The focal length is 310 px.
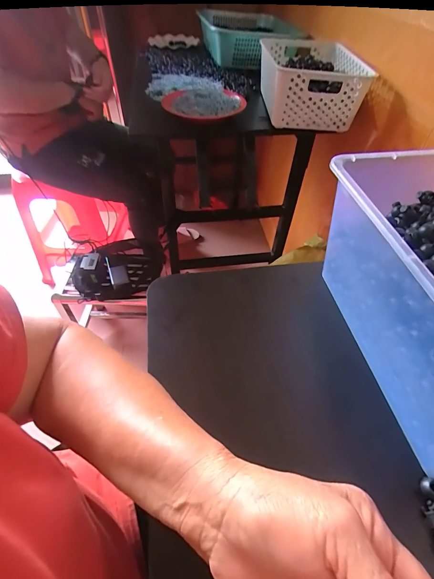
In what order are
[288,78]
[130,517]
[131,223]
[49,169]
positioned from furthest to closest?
[131,223], [49,169], [288,78], [130,517]

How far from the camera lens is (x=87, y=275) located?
3.072 ft

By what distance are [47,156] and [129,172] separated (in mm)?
251

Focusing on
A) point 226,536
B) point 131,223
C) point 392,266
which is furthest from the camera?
point 131,223

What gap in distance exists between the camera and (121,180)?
3.450 ft

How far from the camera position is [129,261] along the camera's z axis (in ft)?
3.506

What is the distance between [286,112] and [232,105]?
170mm

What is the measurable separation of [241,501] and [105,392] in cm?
13.0

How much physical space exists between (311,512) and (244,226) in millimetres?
1651

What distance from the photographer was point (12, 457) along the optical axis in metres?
0.193

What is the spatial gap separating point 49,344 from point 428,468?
0.339 metres

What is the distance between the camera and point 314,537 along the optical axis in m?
0.145

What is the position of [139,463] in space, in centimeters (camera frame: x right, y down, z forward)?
(-5.2, 11.7, 20.7)

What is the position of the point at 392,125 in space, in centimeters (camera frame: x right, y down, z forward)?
(37.8, -35.4, 66.6)

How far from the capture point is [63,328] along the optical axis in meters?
0.302

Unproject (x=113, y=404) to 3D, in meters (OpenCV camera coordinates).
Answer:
(-0.079, 0.088, 0.235)

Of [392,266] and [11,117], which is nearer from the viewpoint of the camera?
[392,266]

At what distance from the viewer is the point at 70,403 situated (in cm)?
24.8

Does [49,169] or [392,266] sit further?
[49,169]

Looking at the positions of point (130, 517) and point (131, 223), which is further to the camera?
point (131, 223)

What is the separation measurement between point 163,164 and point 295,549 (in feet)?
3.203

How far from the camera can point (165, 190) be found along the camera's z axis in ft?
3.759

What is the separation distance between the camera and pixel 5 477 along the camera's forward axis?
183 mm
